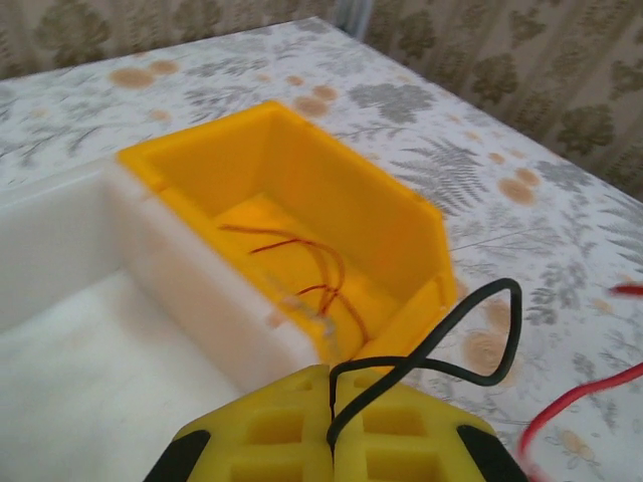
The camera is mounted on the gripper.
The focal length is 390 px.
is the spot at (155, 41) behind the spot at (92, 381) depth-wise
Yep
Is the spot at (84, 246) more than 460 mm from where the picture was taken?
Nope
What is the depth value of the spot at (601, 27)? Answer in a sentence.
Measured from the camera, the spot at (601, 27) is 458 mm away.
